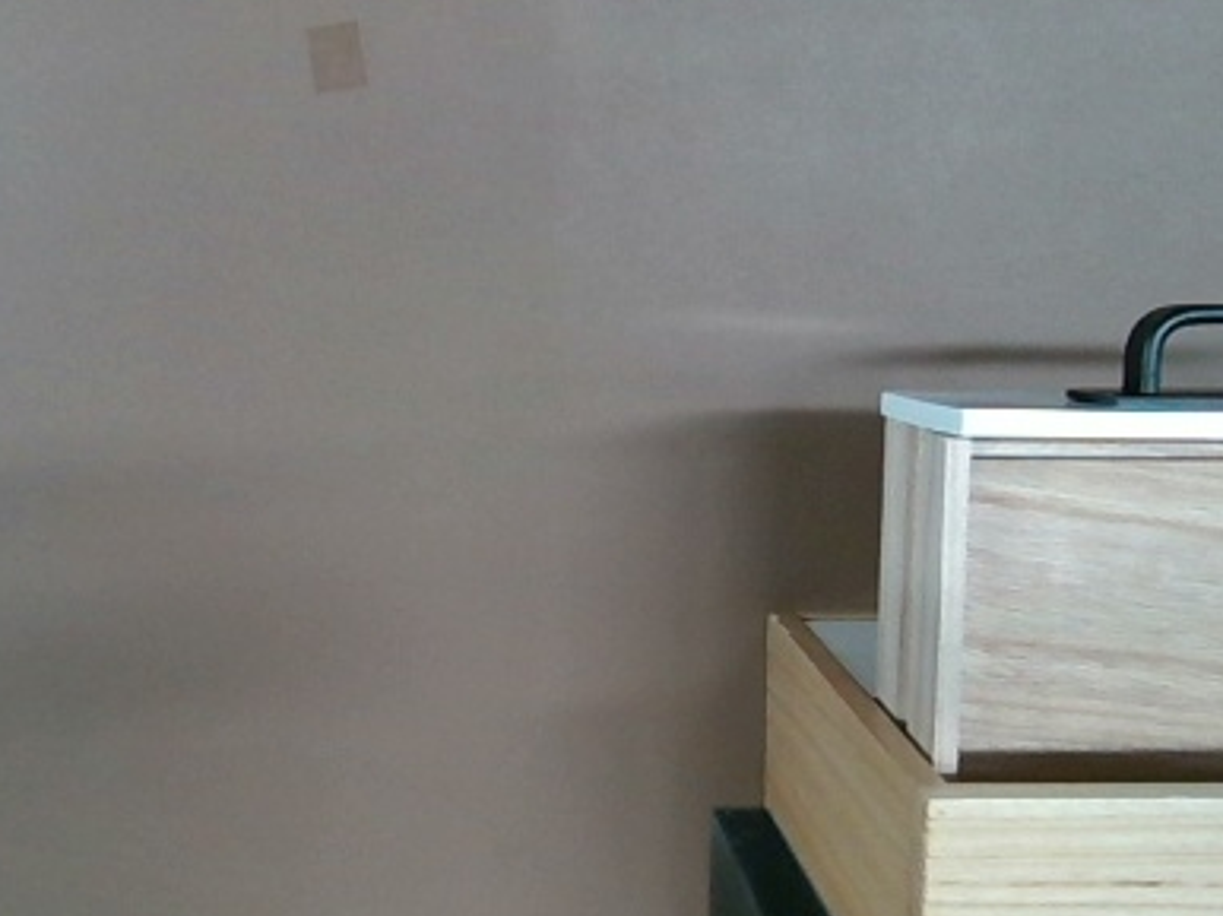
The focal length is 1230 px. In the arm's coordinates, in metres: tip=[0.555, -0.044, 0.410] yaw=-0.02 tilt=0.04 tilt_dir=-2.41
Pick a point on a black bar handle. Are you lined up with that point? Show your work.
Black bar handle: at (1151, 334)
Going straight down, the gripper lands at: (435, 401)
Offset right in the picture ≈ 0.256 m
Offset up in the picture ≈ 0.040 m
Picture right, in the arm's axes = (cos(yaw), sin(yaw)) = (cos(-0.02), sin(-0.02)) = (1.000, -0.020)
Picture up, in the arm's axes = (-sin(yaw), cos(yaw)) = (0.020, 1.000)
Move = offset right × picture right + offset up × picture up = 0.256 × (1.000, -0.020) + 0.040 × (0.020, 1.000) = (0.257, 0.035) m
New position = tip + move = (0.555, -0.044) + (0.257, 0.035) = (0.812, -0.009) m
Length of the move = √(0.257² + 0.035²) = 0.259 m
Lined up (within 0.02 m)? 0.259 ≥ 0.02, so no
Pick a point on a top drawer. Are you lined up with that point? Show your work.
Top drawer: at (1107, 581)
Going straight down, the gripper lands at: (435, 401)
Offset right in the picture ≈ 0.232 m
Offset up in the picture ≈ -0.041 m
Picture right, in the arm's axes = (cos(yaw), sin(yaw)) = (cos(-0.02), sin(-0.02)) = (1.000, -0.020)
Picture up, in the arm's axes = (-sin(yaw), cos(yaw)) = (0.020, 1.000)
Move = offset right × picture right + offset up × picture up = 0.232 × (1.000, -0.020) + (-0.041) × (0.020, 1.000) = (0.231, -0.046) m
New position = tip + move = (0.555, -0.044) + (0.231, -0.046) = (0.786, -0.090) m
Length of the move = √(0.231² + (-0.046)²) = 0.236 m
Lined up (within 0.02 m)? 0.236 ≥ 0.02, so no
